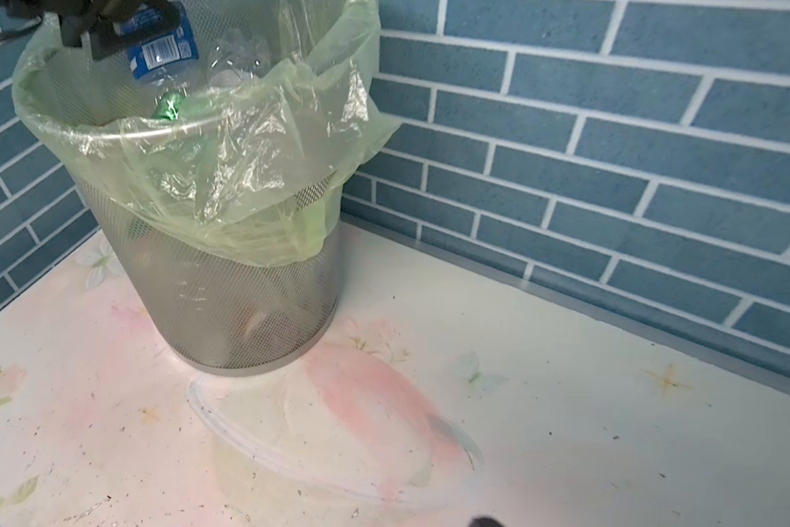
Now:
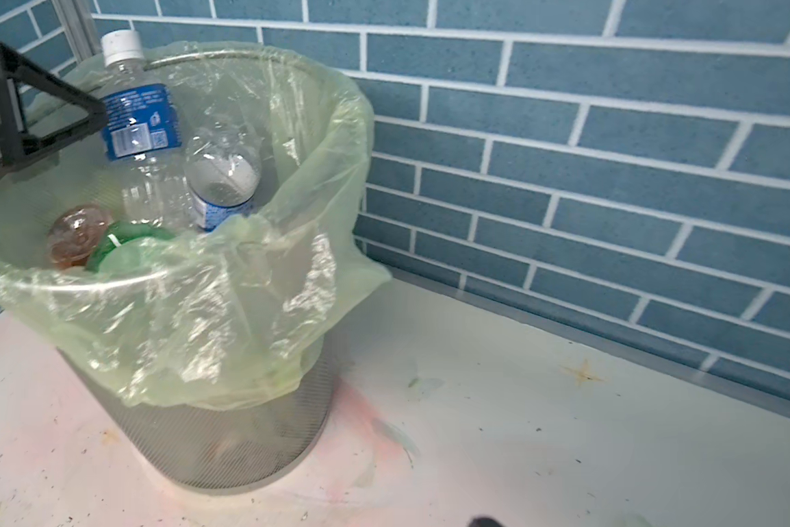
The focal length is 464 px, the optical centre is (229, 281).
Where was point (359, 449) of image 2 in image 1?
[414, 446]
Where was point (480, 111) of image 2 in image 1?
[576, 83]
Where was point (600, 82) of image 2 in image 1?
[733, 51]
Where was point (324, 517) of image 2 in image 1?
[376, 515]
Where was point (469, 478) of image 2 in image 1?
[536, 487]
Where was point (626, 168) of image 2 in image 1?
[750, 153]
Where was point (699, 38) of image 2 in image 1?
out of view
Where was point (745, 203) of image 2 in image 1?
out of view
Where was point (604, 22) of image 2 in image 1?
out of view
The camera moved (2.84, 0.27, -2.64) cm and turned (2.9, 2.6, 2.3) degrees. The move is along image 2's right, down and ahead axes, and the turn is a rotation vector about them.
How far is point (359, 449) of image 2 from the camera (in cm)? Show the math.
Same point in image 1: (414, 446)
Lens distortion: small, but non-square pixels can throw off triangulation
Depth ≈ 43.1 cm
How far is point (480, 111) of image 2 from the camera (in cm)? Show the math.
Same point in image 1: (576, 83)
Lens distortion: small, but non-square pixels can throw off triangulation
Depth ≈ 41.6 cm
